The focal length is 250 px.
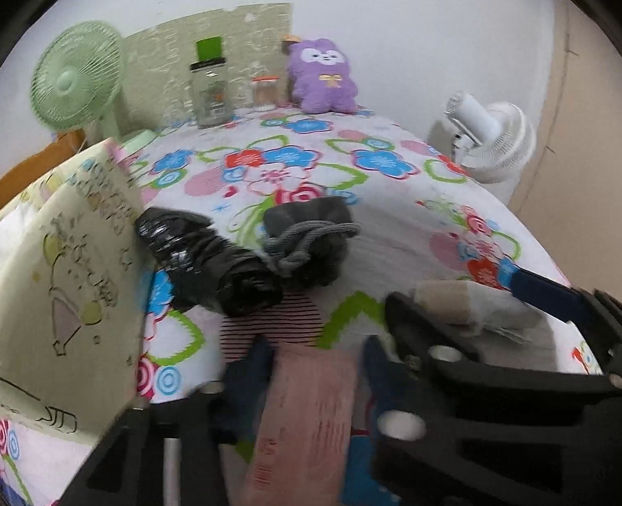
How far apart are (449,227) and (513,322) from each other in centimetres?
10.3

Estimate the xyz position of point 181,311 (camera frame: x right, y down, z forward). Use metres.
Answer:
(-0.079, 0.035, 0.137)

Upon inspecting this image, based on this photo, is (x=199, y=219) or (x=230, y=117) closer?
(x=199, y=219)

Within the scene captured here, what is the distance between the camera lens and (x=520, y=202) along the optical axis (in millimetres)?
884

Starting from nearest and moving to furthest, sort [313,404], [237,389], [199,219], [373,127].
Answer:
[237,389]
[313,404]
[199,219]
[373,127]

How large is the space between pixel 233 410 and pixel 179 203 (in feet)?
0.71

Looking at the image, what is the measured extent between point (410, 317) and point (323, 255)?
0.187ft

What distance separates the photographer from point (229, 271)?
0.375ft

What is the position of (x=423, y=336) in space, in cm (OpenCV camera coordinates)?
(3.8, 2.7, 7.5)

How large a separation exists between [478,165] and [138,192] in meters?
0.74

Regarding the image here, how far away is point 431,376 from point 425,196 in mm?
212

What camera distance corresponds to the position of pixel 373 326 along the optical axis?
13.2cm

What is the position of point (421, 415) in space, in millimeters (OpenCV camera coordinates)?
(24, 35, 43)

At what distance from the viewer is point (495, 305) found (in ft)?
0.39

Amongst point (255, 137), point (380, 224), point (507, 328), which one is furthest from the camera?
point (255, 137)

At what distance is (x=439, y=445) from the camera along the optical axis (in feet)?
0.11

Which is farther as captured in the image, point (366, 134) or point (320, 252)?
point (366, 134)

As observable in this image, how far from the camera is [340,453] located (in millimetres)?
80

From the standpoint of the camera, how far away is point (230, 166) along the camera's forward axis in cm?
27.5

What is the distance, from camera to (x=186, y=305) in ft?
0.45

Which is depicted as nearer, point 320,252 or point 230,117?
point 320,252

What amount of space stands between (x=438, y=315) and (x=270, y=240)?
103mm

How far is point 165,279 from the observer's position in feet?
0.50
